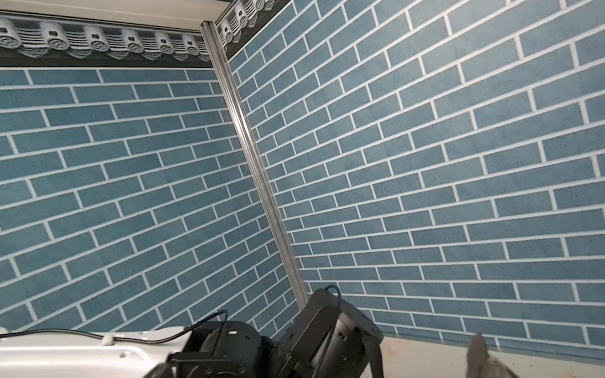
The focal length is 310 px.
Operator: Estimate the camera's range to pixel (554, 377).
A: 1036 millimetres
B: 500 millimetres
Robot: B
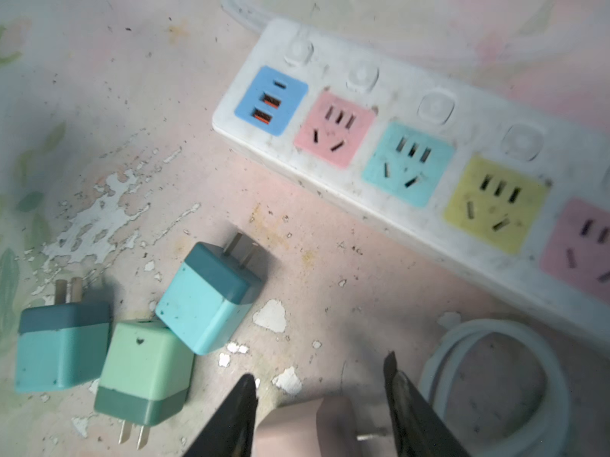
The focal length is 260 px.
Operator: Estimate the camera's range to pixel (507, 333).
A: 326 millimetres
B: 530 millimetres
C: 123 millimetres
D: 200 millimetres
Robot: C
